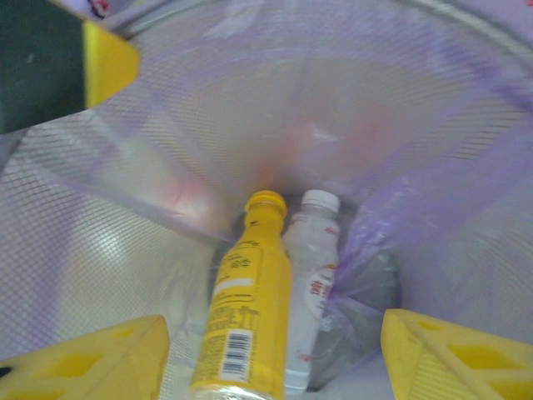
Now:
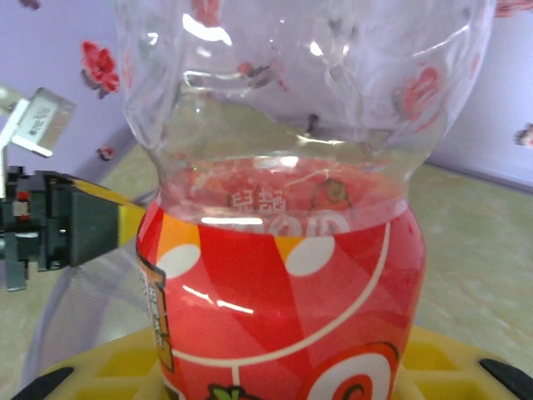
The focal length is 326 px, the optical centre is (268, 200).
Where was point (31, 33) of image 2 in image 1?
out of view
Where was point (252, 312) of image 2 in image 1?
moved
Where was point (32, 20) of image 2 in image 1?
out of view
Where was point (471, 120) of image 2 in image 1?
out of view
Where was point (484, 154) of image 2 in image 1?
out of view
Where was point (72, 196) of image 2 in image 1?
out of view
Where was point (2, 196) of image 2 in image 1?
out of view
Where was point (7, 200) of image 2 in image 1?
out of view
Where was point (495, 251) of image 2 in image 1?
out of view
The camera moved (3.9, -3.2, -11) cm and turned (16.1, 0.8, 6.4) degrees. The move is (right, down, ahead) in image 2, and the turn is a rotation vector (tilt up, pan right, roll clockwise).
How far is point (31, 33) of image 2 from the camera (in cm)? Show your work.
Match in image 1: out of view, so can't triangulate
Estimated depth ≈ 56.6 cm
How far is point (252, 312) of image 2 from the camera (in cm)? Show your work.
Match in image 1: it moved, so can't triangulate
Estimated depth ≈ 3.5 cm
